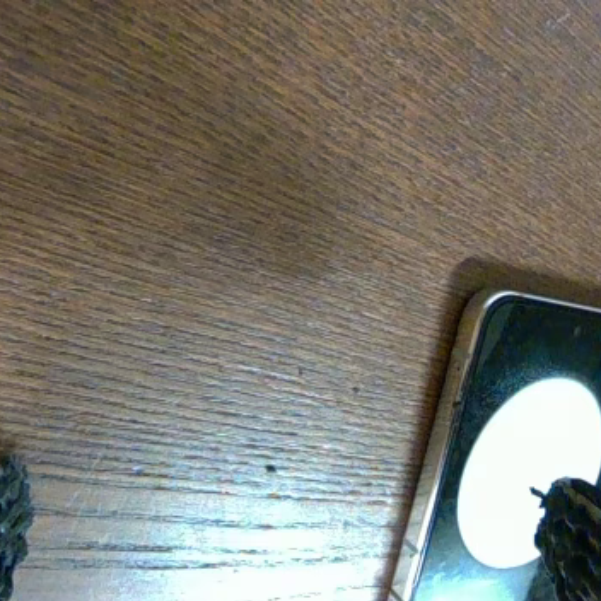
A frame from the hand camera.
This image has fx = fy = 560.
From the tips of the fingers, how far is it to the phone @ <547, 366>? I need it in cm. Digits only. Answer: 8.7
